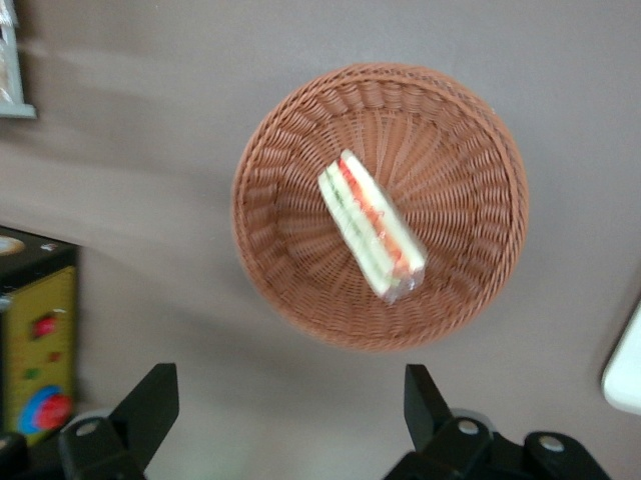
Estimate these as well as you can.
- Let me know the depth of the sandwich near (x=372, y=228). In centimeters, please. A rough figure will do. Format: JSON
- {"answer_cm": 35}
- How far should the jaws open to grab the sandwich near (x=372, y=228)? In centimeters, please. A rough figure will do. Format: JSON
- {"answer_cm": 5}
